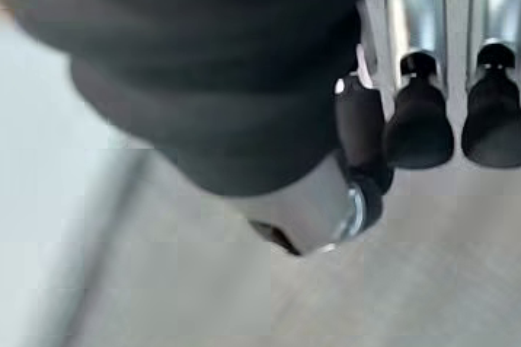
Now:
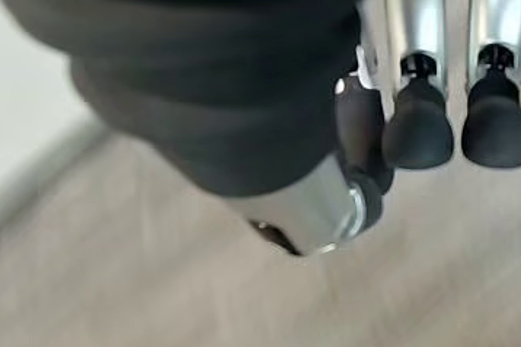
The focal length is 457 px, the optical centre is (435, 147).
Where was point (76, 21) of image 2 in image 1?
on the gripper
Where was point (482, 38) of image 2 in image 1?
moved
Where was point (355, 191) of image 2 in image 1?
on the gripper
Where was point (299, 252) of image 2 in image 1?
on the gripper
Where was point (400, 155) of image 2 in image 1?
on the gripper
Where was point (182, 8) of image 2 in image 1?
on the gripper
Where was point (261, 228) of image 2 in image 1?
on the gripper
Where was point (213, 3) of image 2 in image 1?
on the gripper
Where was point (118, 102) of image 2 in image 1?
on the gripper
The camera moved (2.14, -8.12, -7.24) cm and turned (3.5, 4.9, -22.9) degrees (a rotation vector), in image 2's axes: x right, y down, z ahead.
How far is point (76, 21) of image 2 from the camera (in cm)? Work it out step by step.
Same point in image 1: it moves with the camera, so can't triangulate
Estimated depth ~ 5.4 cm
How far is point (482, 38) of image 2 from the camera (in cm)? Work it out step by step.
Same point in image 1: it moved, so can't triangulate
Estimated depth ~ 14.1 cm
